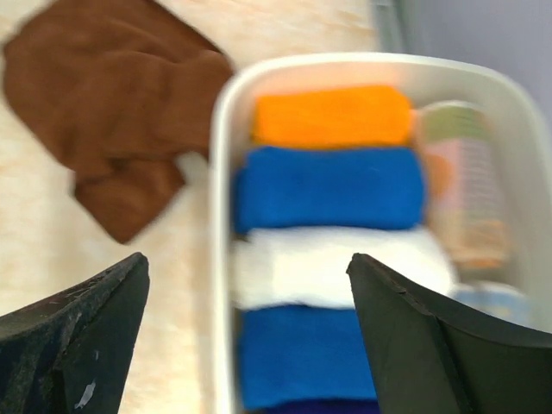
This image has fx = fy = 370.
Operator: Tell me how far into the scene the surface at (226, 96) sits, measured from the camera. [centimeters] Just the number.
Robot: 28.0
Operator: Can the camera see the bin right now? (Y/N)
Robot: Y
